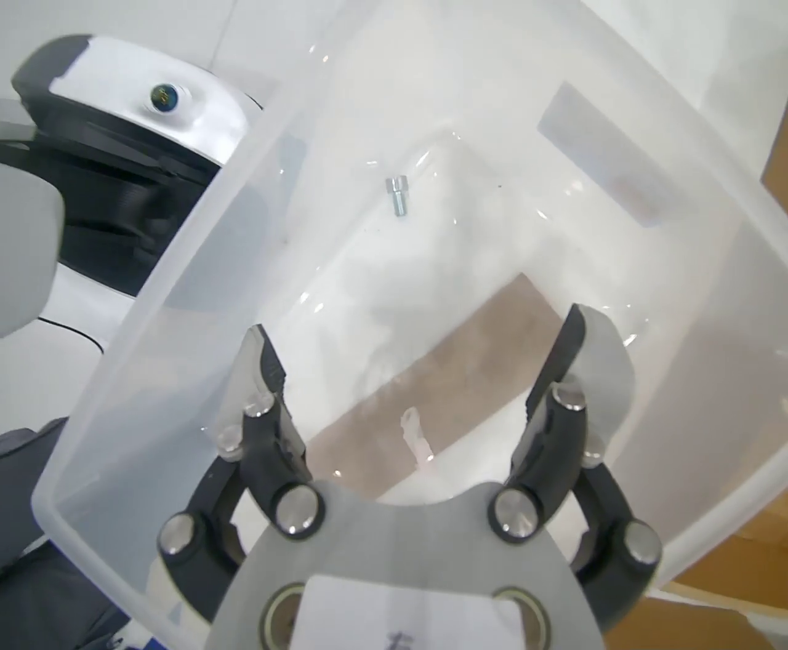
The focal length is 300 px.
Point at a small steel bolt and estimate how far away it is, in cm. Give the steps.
Pixel: (397, 196)
Edge pixels: (395, 176), (400, 216)
Apparent size = sqrt((400 - 395)**2 + (216 - 176)**2) = 40 px
Actual size ~ 2.4 cm
Depth = focal length * actual size / apparent size = 300 * 2.4 / 40 = 18.0 cm
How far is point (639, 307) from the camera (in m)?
0.17
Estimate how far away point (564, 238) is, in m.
0.17
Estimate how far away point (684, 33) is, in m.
0.15
